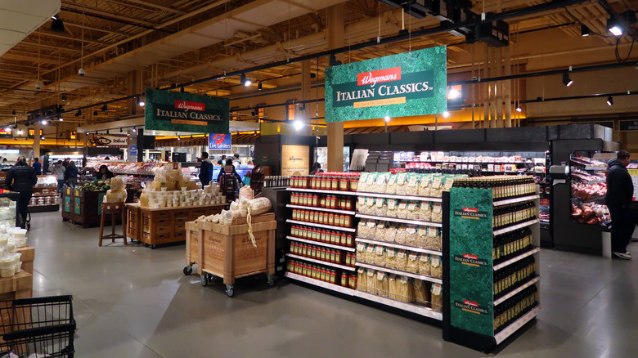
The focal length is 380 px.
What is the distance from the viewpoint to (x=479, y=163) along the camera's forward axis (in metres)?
10.7

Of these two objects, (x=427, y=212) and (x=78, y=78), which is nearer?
(x=427, y=212)

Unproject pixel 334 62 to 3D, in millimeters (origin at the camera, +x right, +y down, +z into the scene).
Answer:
(312, -2400, 7895)

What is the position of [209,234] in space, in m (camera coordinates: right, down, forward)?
(-1.59, 0.80, 5.57)

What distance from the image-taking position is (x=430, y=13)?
5188 millimetres

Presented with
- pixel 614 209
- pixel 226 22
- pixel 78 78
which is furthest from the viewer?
pixel 78 78

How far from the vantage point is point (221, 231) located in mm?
5258

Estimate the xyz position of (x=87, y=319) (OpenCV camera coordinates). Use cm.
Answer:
(-260, 158, 432)

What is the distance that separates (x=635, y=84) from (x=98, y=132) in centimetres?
2383

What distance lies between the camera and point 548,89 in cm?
1342

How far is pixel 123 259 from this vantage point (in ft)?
23.1

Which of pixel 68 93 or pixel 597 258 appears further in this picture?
pixel 68 93

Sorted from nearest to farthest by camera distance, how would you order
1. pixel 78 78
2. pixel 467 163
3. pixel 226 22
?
1. pixel 226 22
2. pixel 467 163
3. pixel 78 78

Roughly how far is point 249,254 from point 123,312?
1692 mm

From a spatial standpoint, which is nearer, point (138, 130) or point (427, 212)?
point (427, 212)

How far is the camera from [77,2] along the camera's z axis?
386 inches

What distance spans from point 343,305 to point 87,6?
9.73 metres

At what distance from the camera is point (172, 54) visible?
11.8m

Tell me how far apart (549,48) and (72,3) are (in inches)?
560

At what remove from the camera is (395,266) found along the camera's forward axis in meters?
4.60

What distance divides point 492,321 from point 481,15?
4.02 meters

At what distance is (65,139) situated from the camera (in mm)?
34656

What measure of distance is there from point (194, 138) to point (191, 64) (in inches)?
267
